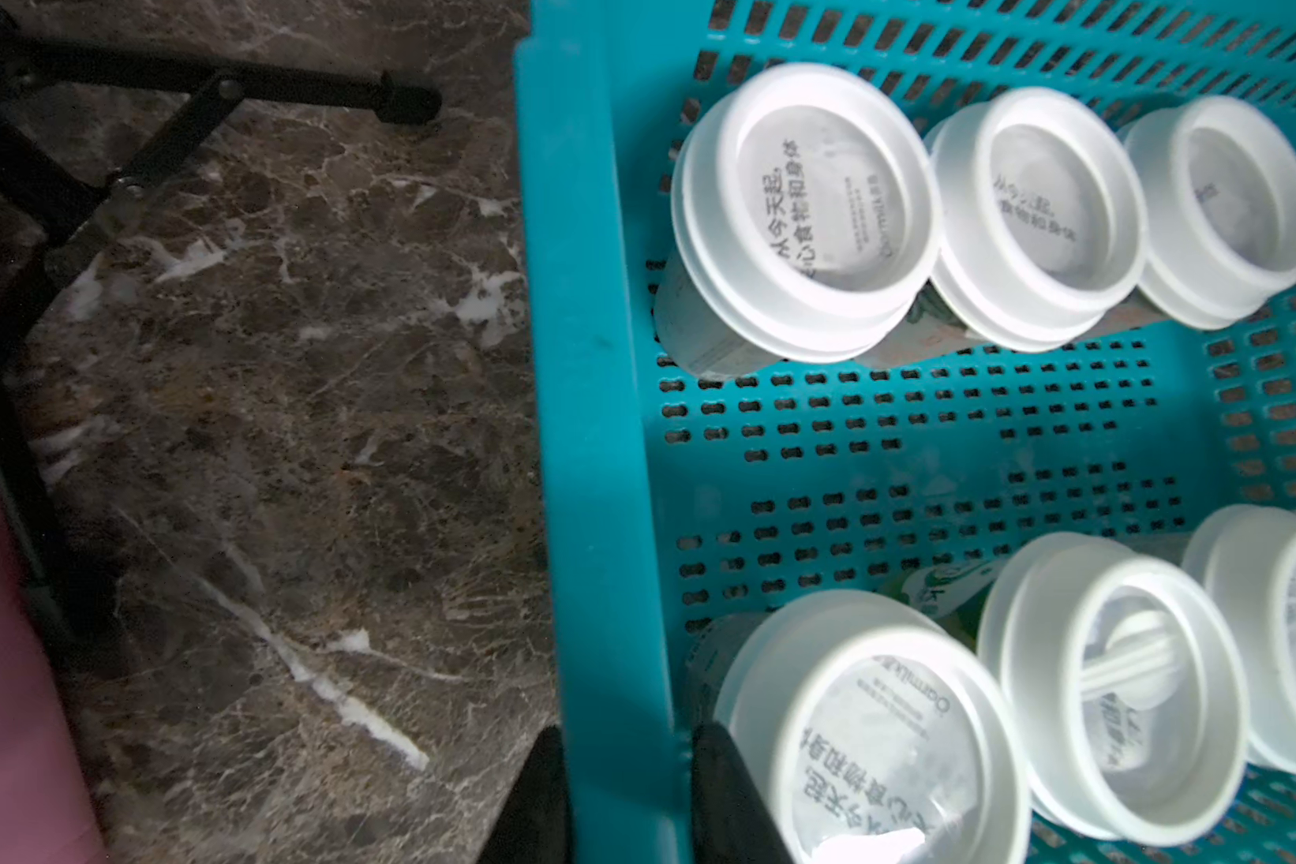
Suppose the robot is aiming for the yogurt cup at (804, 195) but is positioned above the pink bottle at (20, 797) by mistake. To fix this, should it move right or left?
Answer: Right.
If this photo were printed on thin paper and held up to a light, would the pink bottle at (20, 797) look to the left or right of the yogurt cup when seen from the front?
Answer: Left.
With pixel rows counted downward from the top edge, which has the smaller row number, the pink bottle at (20, 797) or the yogurt cup?
Answer: The yogurt cup.
